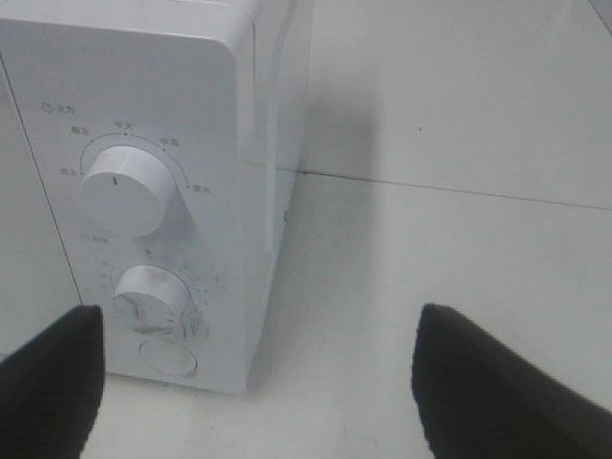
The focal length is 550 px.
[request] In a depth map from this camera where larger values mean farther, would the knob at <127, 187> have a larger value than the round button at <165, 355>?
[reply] no
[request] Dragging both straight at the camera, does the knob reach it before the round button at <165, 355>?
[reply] yes
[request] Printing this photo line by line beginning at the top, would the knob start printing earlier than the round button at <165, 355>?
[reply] yes
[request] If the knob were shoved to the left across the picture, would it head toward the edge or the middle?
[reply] the edge
